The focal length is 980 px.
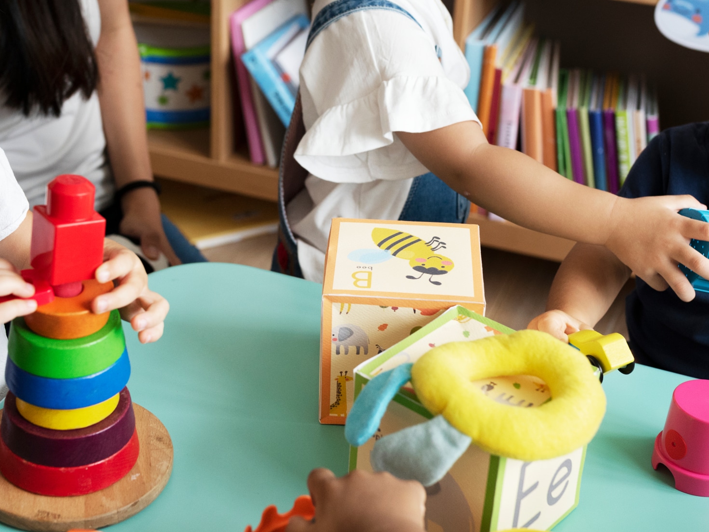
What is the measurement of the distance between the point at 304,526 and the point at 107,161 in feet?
3.88

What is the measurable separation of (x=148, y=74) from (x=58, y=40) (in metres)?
1.03

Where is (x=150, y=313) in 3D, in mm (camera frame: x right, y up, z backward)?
(-169, -39, -818)

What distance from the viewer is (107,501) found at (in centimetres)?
73

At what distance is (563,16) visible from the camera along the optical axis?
2354 mm

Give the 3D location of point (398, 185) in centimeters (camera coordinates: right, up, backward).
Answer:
(6, 11, -127)

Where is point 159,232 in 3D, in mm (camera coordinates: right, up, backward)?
(-315, 54, -1584)

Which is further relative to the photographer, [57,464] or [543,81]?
[543,81]

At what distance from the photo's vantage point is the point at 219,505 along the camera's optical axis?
2.45ft

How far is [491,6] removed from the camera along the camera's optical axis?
221 centimetres

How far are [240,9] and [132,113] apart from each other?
646mm

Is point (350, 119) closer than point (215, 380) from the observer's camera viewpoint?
No

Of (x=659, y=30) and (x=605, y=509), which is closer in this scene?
(x=605, y=509)

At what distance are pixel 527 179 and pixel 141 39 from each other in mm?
1610

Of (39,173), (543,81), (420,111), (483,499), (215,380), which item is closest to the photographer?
(483,499)

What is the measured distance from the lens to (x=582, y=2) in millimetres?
2321

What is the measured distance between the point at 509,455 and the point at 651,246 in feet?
1.21

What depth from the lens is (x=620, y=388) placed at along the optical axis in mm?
888

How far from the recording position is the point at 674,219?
2.98ft

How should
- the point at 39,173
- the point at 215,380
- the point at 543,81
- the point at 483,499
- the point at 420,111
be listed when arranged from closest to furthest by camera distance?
the point at 483,499 → the point at 215,380 → the point at 420,111 → the point at 39,173 → the point at 543,81

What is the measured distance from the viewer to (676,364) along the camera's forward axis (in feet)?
3.77

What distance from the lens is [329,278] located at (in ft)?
2.68

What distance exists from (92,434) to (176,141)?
70.8 inches
